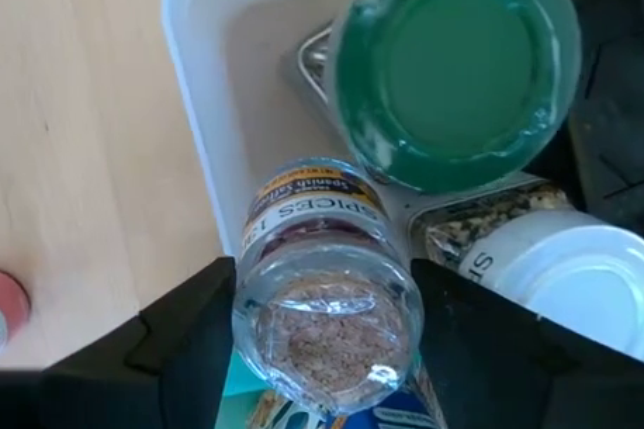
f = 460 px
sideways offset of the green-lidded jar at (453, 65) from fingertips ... 20 mm right.
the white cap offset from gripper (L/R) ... 49 mm right.
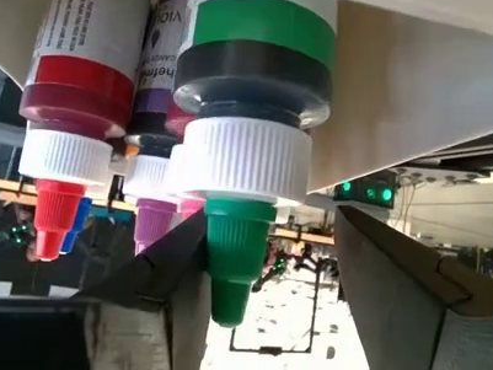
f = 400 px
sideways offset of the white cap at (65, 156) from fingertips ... 64 mm left.
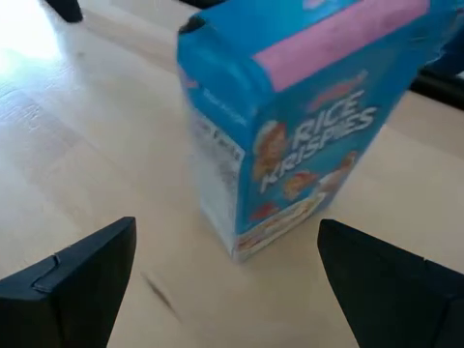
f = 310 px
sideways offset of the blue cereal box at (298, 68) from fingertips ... 15 mm right.
